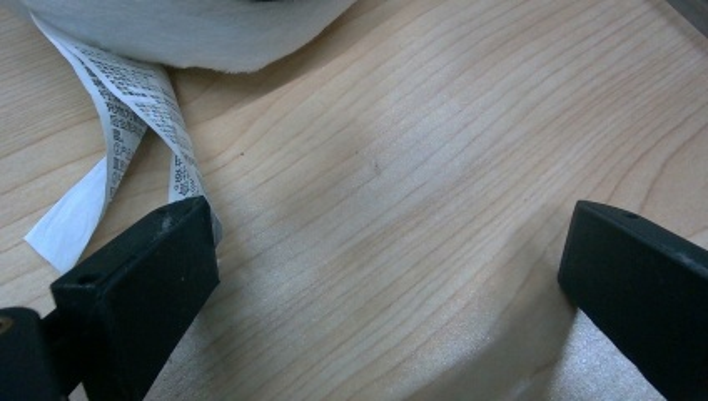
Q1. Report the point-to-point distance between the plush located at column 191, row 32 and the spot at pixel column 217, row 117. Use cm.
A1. 2.7 centimeters

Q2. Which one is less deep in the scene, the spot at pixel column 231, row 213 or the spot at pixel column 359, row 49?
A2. The spot at pixel column 231, row 213

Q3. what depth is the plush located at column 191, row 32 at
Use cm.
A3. 10.1 centimeters

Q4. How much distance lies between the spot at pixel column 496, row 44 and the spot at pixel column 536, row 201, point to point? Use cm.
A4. 6.4 centimeters

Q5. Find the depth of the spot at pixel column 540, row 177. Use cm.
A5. 11.1 centimeters

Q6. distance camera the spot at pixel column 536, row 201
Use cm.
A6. 10.7 centimeters

